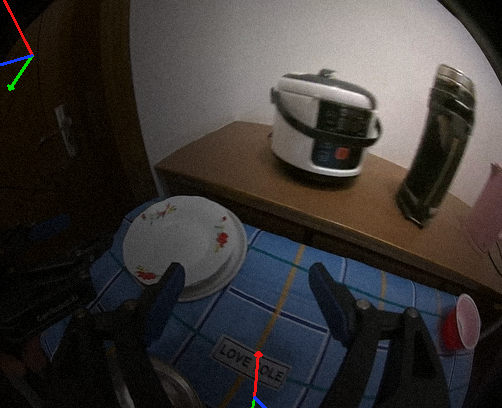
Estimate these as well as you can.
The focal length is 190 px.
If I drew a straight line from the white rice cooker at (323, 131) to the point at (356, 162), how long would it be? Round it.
10 cm

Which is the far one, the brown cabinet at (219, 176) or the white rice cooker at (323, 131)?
the brown cabinet

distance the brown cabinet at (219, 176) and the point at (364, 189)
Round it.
31 cm

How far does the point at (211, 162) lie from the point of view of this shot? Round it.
42 cm

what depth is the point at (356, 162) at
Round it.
31 cm

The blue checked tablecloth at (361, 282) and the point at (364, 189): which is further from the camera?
the point at (364, 189)

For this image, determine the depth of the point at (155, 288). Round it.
8 cm

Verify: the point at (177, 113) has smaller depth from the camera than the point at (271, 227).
no

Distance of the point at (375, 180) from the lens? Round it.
39 cm

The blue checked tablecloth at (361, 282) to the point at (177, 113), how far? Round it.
53 cm

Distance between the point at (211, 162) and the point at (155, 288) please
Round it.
37 cm

